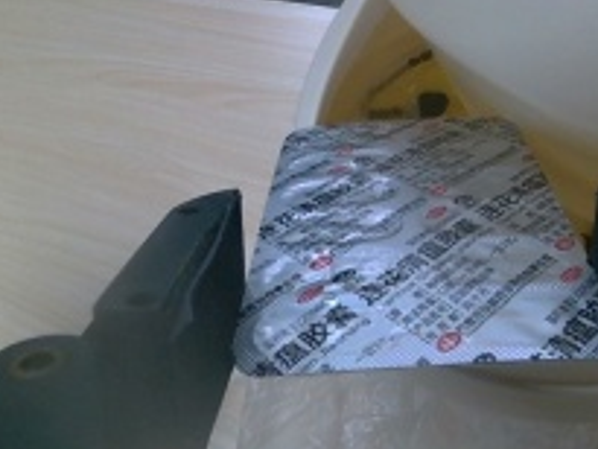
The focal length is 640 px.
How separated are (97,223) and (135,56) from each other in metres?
0.155

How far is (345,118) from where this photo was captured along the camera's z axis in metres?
0.183

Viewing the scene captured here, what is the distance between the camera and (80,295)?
0.347 metres

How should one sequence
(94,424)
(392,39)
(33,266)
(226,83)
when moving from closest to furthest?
(94,424)
(392,39)
(33,266)
(226,83)

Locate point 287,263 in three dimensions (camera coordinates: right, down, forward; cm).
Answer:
(-0.1, 0.6, 9.6)

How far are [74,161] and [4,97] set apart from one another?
4.22 inches

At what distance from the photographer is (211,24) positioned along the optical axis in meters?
0.476

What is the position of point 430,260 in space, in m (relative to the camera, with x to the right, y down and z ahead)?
(0.020, 0.005, 0.093)

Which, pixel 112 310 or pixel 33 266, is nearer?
pixel 112 310

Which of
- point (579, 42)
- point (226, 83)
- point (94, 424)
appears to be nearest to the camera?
point (94, 424)

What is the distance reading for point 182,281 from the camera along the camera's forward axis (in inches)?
3.03

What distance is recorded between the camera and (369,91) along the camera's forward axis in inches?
7.63

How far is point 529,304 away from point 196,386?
0.046m

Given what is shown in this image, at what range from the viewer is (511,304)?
0.087 m

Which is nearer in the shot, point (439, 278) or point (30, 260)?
point (439, 278)

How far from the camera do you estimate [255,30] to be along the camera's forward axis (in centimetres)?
45.9

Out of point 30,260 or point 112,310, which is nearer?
point 112,310

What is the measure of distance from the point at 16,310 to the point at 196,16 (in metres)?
0.256

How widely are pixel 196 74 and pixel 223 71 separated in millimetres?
19

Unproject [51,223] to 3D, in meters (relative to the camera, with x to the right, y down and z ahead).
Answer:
(-0.143, -0.001, 0.386)

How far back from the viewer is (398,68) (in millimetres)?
203

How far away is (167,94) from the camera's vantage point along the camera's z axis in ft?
1.433
